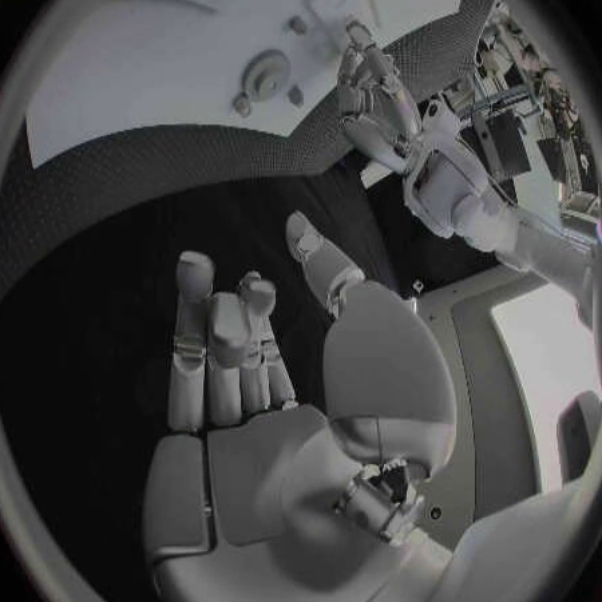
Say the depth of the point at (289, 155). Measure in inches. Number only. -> 16.0
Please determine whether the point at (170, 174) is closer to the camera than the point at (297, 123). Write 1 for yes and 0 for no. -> 1
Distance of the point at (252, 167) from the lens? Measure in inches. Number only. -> 13.9
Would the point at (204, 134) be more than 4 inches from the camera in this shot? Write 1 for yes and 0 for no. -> 1
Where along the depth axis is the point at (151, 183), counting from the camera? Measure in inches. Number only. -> 7.2
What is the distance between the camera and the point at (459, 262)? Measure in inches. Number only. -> 85.6
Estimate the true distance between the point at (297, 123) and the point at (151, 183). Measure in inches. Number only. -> 10.6
